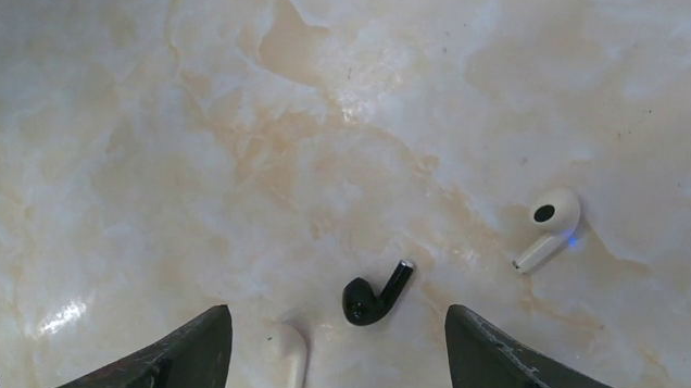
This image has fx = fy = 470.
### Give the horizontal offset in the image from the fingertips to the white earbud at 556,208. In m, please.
I'd say 0.069 metres right.

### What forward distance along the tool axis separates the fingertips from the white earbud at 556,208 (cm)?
About 2.5 centimetres, forward only.

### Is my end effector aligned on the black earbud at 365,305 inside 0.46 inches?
No.

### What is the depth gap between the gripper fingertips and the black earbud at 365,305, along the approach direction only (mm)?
About 19 millimetres along the axis.

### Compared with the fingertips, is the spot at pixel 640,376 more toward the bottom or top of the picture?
The spot at pixel 640,376 is nearer the bottom of the picture than the fingertips.

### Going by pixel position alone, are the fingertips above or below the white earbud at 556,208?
In the picture, the fingertips are below the white earbud at 556,208.

